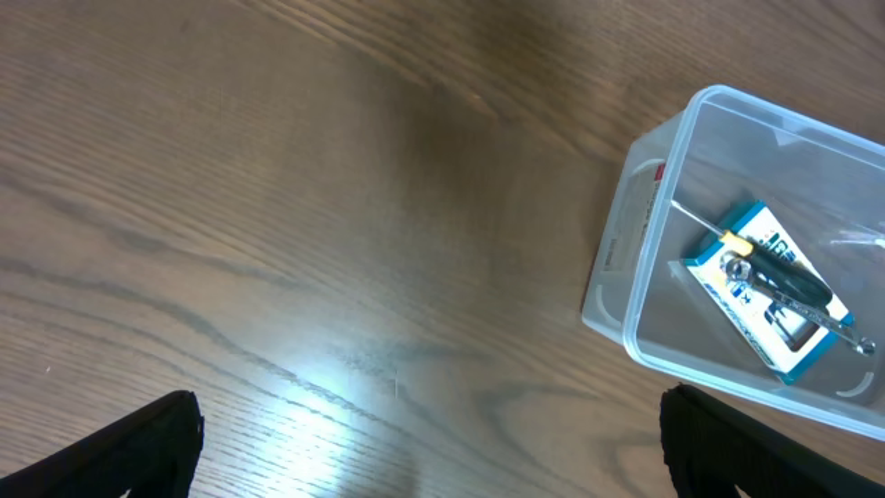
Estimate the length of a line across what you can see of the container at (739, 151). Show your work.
True size ~ 18.9 cm
Edges: (726, 392), (810, 119)
Apparent size = sqrt((810 - 726)**2 + (392 - 119)**2) = 286 px
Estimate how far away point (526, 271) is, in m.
0.368
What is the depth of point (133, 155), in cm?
33.1
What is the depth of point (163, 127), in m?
0.334
